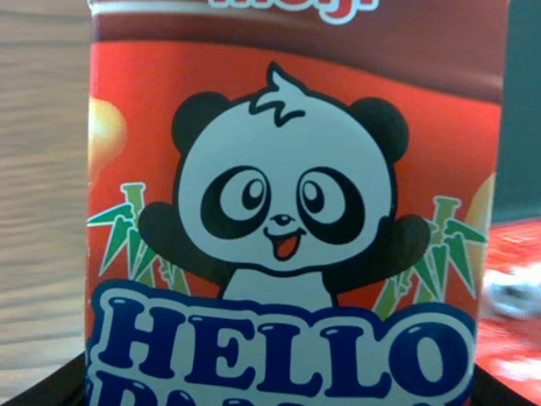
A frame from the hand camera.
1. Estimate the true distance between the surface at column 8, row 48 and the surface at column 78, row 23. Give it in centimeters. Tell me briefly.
4.0 centimetres
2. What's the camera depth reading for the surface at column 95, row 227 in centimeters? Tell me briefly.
5.6 centimetres or so.
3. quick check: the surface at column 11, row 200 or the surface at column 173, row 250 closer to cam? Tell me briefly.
The surface at column 173, row 250.
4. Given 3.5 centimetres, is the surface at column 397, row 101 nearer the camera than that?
no
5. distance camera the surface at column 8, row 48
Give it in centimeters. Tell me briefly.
Its depth is about 20.5 centimetres.
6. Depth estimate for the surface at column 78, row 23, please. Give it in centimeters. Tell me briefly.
20.9 centimetres or so.
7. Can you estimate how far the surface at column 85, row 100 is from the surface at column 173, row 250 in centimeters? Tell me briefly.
~18.9 centimetres
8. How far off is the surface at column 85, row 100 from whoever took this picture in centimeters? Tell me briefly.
The camera is 20.9 centimetres from the surface at column 85, row 100.
